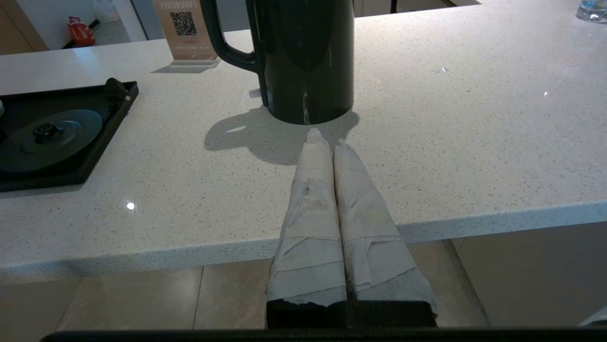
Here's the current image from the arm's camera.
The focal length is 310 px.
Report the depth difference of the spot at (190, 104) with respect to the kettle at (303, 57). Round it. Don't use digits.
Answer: five inches
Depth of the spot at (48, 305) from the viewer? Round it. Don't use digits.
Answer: forty-two inches
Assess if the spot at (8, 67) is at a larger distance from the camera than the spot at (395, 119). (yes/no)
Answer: yes
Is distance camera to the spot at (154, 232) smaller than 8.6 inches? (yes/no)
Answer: no
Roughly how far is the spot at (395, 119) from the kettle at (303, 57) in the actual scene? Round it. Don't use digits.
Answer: six inches
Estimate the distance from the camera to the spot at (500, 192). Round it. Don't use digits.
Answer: thirteen inches
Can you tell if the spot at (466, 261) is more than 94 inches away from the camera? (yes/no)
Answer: no
